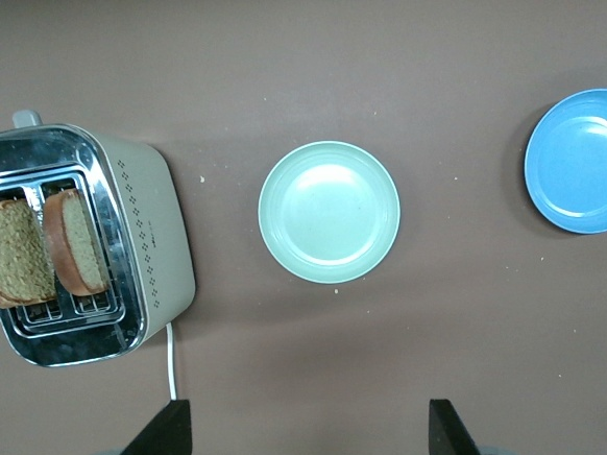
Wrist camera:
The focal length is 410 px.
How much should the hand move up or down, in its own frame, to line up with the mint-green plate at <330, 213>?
8 cm up
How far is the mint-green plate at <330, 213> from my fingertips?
about 44 cm
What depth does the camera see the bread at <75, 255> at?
about 38 cm
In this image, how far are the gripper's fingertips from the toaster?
about 37 cm
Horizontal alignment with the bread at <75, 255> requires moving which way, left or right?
left
